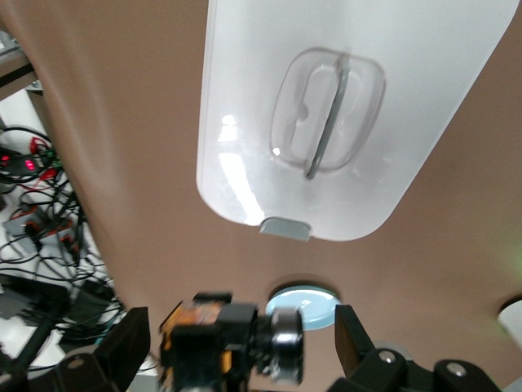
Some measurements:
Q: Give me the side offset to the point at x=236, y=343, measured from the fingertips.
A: 0.006 meters left
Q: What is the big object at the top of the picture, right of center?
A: A white plastic lid with a handle
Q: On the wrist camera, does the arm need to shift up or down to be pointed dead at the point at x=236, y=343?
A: down
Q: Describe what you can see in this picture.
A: My dark gripper fingers and a camera-like device with a lens are over a brown surface holding a white plastic lid with a handle and a round pale blue item, with tangled cables off to the left.
